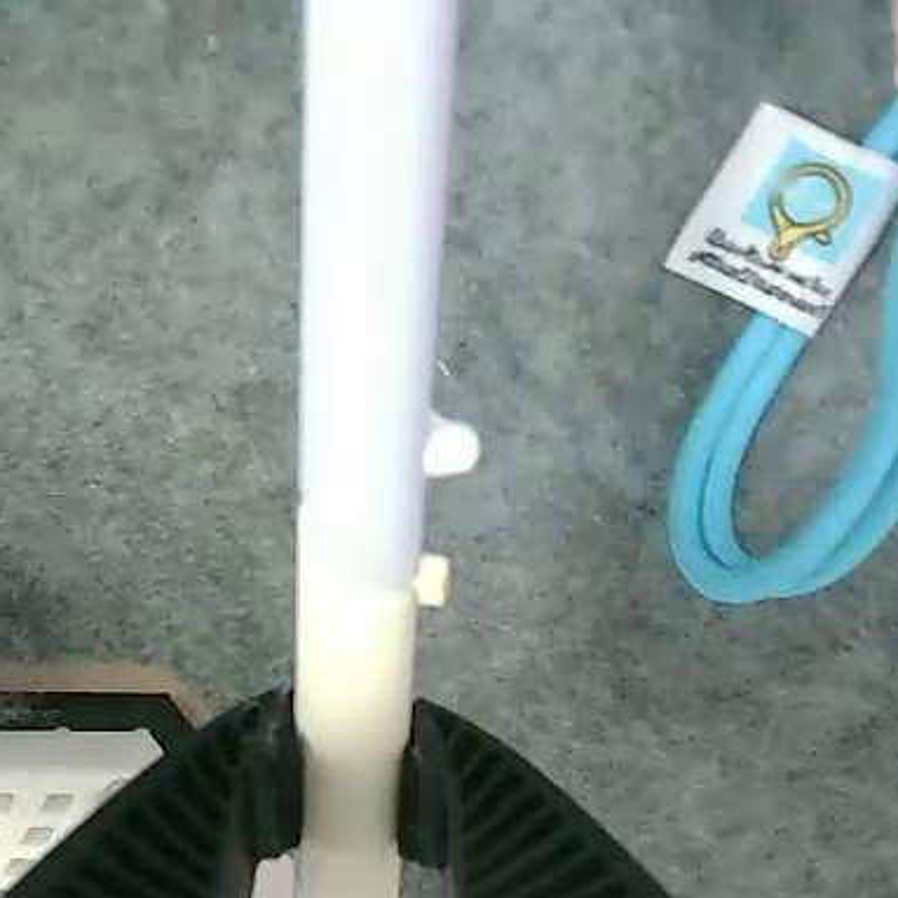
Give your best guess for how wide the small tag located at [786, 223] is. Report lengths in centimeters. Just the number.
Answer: 2.9
